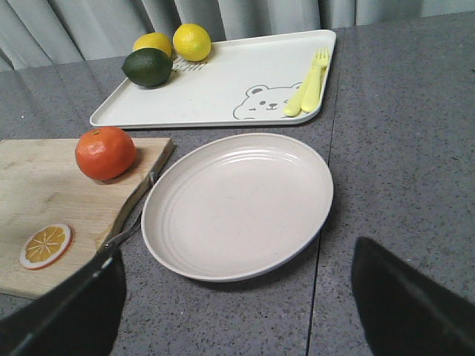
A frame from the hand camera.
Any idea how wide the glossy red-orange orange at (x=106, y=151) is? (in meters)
about 0.072 meters
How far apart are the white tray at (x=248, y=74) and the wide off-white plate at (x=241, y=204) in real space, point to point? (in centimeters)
about 29.4 centimeters
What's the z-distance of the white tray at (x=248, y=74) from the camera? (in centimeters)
about 60.7 centimeters
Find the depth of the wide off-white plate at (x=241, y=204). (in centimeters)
about 38.8 centimeters
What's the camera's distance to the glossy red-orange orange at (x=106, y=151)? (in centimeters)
about 44.2 centimeters
